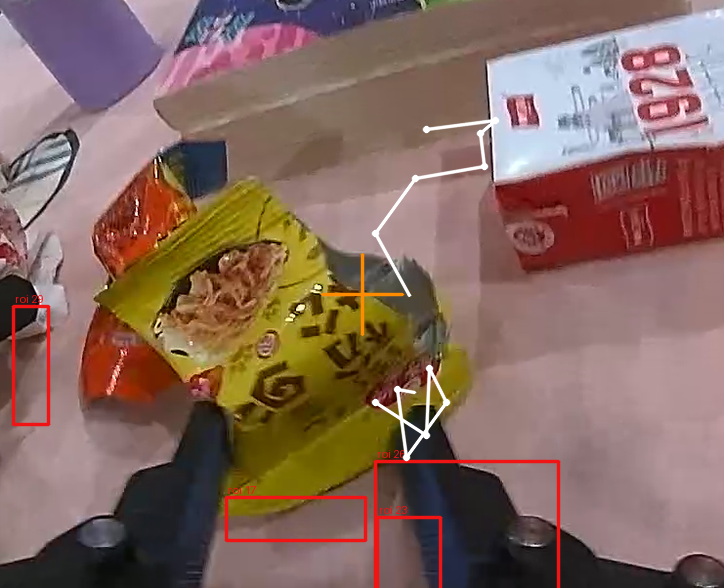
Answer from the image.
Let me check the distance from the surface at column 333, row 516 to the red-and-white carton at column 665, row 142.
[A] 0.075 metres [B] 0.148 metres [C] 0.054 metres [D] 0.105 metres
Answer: D
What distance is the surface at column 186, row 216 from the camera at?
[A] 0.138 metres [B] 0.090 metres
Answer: A
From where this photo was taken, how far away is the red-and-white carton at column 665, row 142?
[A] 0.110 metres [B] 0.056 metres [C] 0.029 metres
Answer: A
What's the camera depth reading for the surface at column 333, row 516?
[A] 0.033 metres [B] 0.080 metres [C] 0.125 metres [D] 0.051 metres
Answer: C
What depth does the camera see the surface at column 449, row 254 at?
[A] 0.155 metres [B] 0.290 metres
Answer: A
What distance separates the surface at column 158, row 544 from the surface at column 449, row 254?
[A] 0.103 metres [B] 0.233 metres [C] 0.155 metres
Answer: A
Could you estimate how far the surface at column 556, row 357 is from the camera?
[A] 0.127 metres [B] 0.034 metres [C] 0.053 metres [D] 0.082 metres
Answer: A
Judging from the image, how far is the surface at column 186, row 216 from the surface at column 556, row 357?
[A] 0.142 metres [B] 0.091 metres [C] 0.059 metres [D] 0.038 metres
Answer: B
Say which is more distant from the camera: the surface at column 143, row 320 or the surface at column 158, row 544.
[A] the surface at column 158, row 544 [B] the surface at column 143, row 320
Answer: B
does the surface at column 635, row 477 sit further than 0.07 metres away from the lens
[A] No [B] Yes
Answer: B
